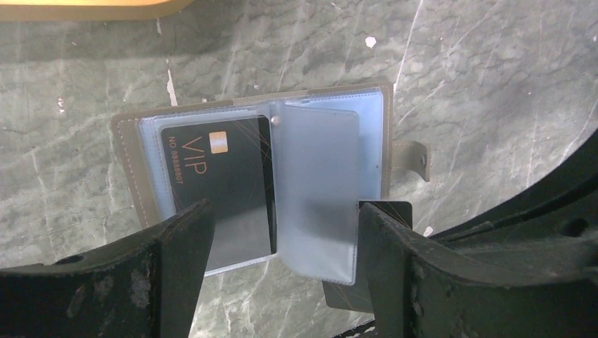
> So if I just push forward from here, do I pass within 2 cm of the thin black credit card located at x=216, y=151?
No
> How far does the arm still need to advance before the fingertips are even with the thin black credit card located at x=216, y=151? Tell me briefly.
2.6 cm from the fingertips.
